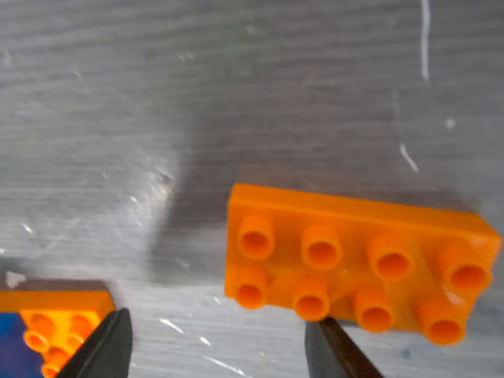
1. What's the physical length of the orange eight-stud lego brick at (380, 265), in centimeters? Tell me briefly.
Around 5.9 cm long.
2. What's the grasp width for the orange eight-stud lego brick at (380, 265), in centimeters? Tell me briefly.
Roughly 2.9 cm.
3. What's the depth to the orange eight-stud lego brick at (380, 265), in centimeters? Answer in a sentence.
The depth is 7.1 cm.
